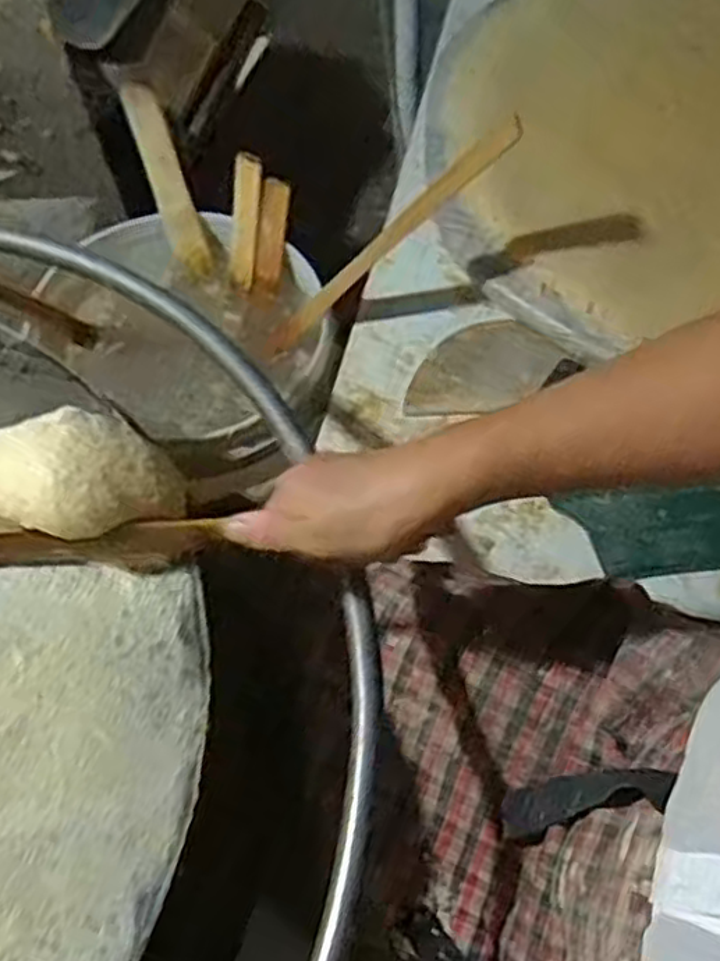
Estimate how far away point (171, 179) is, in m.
0.837
